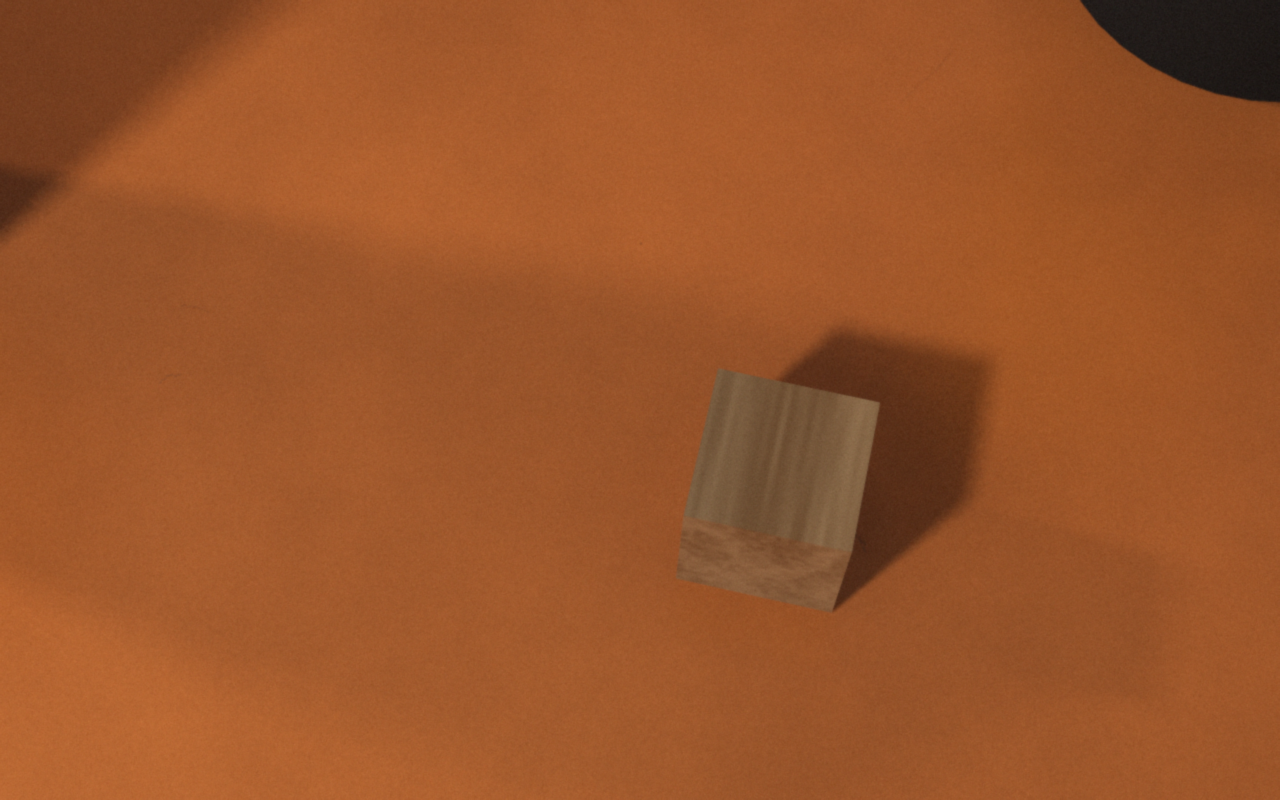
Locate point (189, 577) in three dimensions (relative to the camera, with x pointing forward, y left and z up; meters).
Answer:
(0.309, 0.073, -0.029)

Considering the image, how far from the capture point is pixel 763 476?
29.2 centimetres

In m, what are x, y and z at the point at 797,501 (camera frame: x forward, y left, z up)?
(0.290, -0.024, -0.015)

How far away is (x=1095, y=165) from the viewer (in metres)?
0.35

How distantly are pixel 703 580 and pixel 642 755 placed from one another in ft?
0.10

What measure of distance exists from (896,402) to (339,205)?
105 millimetres

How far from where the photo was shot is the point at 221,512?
0.31 m

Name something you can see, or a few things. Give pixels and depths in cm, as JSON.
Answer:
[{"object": "block", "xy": [776, 490], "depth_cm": 29.1}]

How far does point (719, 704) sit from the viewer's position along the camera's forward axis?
0.30m

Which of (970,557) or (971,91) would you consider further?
(971,91)

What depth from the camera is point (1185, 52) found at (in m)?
0.35

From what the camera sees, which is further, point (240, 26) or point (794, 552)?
point (240, 26)

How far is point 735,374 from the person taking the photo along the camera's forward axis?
0.982 feet

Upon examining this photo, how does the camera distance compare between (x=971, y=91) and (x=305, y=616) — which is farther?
(x=971, y=91)

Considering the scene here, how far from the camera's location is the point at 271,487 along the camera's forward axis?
317 mm

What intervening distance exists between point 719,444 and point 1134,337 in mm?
86

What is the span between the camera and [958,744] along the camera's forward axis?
11.82 inches

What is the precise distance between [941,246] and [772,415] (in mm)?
63
